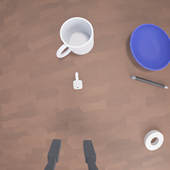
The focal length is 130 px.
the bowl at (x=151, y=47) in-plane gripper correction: Right: 23 cm / up: 18 cm.
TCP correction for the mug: Right: 1 cm / up: 21 cm.
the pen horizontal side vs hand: Right.
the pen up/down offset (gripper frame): Up: 8 cm.
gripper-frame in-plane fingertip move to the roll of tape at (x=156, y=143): Right: 28 cm / down: 12 cm.
